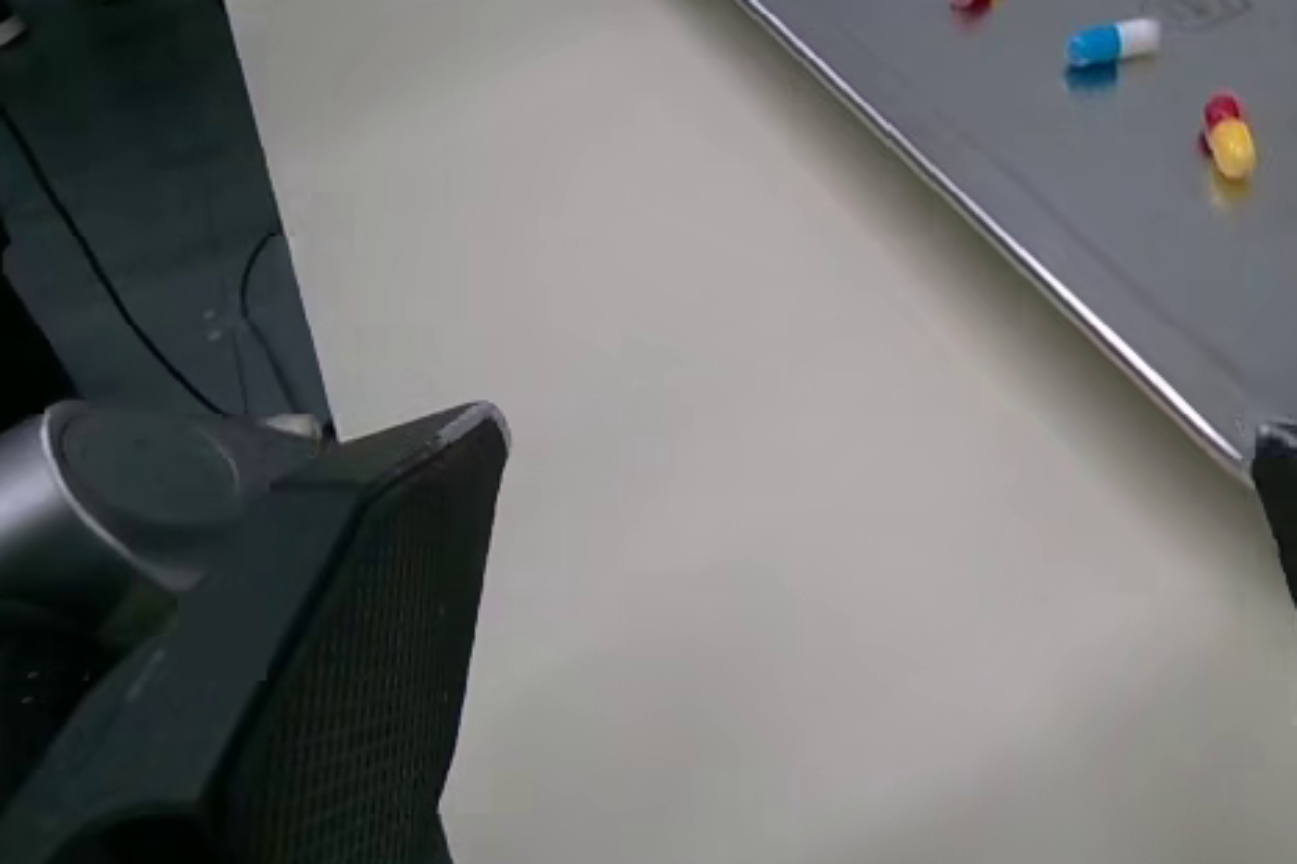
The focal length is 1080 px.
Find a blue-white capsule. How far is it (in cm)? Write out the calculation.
Pixel: (1128, 37)
Endpoints: (1068, 52), (1158, 34)
Span in the image = √((1158 − 1068)² + (52 − 34)²) = 92 px
Physical span ≈ 2.1 cm
Depth = focal length × physical span ÷ span in the image = 1080 × 2.1 ÷ 92 = 24.7 cm
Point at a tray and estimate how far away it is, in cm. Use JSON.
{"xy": [1265, 284], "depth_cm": 19.1}
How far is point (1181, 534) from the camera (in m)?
0.158
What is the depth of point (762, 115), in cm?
24.5
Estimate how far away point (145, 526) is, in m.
0.351
